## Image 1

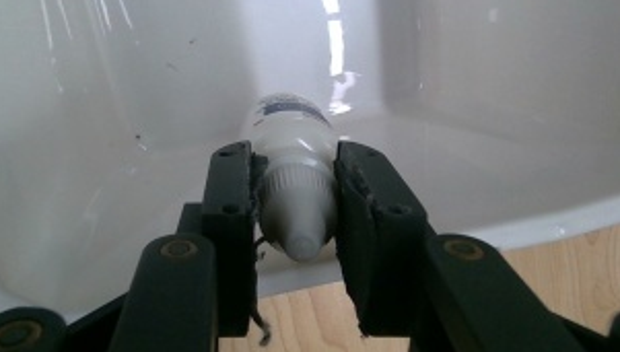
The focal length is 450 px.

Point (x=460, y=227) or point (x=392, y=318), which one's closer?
Point (x=392, y=318)
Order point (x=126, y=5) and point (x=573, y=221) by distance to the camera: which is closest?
Point (x=573, y=221)
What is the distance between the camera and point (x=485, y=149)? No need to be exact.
16 centimetres
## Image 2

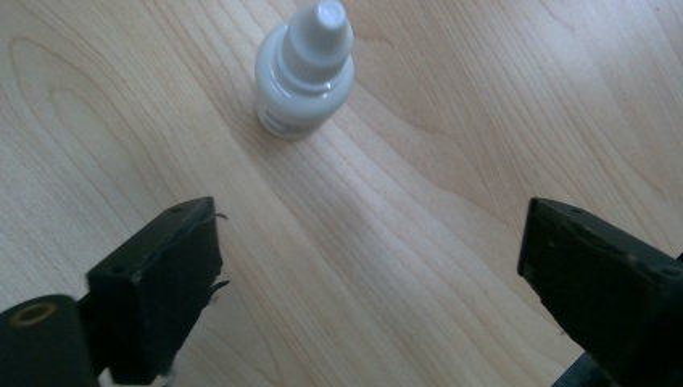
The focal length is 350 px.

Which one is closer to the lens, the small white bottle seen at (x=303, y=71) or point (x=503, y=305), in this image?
The small white bottle seen at (x=303, y=71)
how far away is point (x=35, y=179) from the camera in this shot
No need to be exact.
13 centimetres
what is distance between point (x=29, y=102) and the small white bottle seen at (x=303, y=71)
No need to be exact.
11 centimetres
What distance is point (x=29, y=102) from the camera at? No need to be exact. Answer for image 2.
13 centimetres
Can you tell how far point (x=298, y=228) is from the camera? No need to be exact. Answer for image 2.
15 centimetres
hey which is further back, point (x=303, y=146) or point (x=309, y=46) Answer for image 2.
Point (x=303, y=146)
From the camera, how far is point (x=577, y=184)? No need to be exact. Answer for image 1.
12 centimetres
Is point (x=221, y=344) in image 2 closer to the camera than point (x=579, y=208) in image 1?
No
